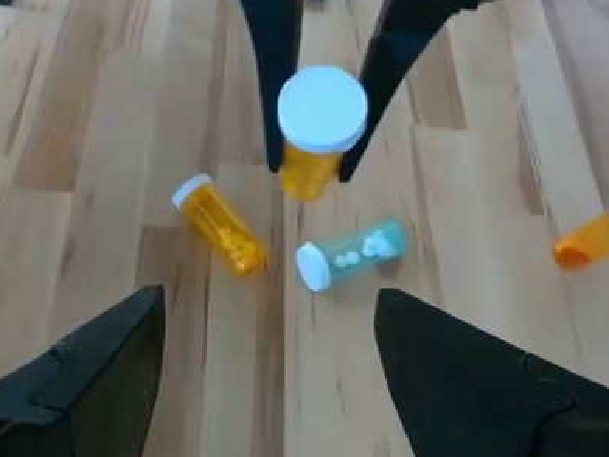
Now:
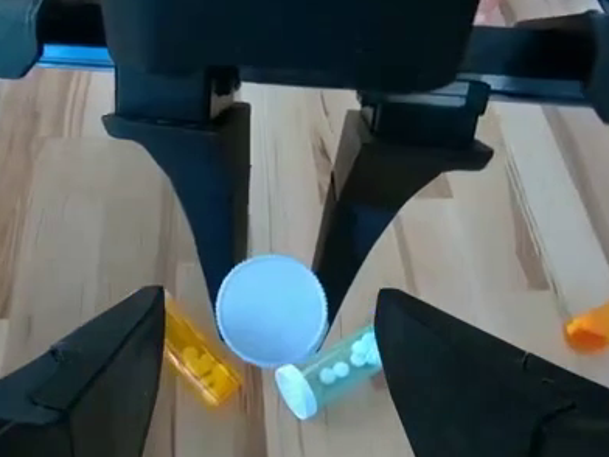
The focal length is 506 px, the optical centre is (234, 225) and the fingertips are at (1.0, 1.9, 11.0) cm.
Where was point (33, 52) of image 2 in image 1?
out of view
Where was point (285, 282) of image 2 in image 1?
[334, 90]
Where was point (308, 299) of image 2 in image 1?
[354, 107]
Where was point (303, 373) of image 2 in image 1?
[323, 252]
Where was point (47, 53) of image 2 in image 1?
out of view
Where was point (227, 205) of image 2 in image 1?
[289, 35]
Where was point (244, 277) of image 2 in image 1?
[297, 86]
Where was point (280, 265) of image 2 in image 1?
[329, 73]
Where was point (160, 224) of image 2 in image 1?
[205, 128]
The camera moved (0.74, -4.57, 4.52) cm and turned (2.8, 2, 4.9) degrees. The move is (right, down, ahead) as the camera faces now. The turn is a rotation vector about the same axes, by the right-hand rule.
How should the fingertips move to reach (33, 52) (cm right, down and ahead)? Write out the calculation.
Match in image 1: out of view, so can't triangulate
Estimated depth ≈ 12.0 cm
Right of the camera = (x - centre x) * depth / focal length = (33 - 234) * 12.0 / 506 = -4.8 cm
Down from the camera = (y - centre y) * depth / focal length = (52 - 225) * 12.0 / 506 = -4.1 cm
Offset = (right, down, depth) - fingertips = (-4.8, -4.1, 12.0) - (1.0, 1.9, 11.0) = (-5.8, -6.0, 1.0) cm
Between the fingers? no
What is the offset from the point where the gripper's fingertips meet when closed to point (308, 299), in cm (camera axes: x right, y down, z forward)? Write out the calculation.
Match in image 1: (354, 107)
Lens distortion: small
Corrected for the turn = (354, 107) rotated by (-2.8, -2, -4.9) degrees = (325, 125)
Shift in y = 125 - 299 = -174 px
Pixels from centre = 125 - 225 = -100 px
Depth = (focal length * move down - pixels from centre * move ahead) / shift = (506 * (-4.57) - (-100) * 4.52) / (-174) = (-2312.42 - (-452)) / (-174) = -1860.42 / (-174) = 10.7 cm
Right of the camera = (x - centre x) * depth / focal length = (308 - 234) * 10.7 / 506 = 1.6 cm
Down from the camera = (y - centre y) * depth / focal length = (299 - 225) * 10.7 / 506 = 1.6 cm
Offset = (right, down, depth) - fingertips = (1.6, 1.6, 10.7) - (1.0, 1.9, 11.0) = (0.6, -0.3, -0.3) cm
Between the fingers? yes
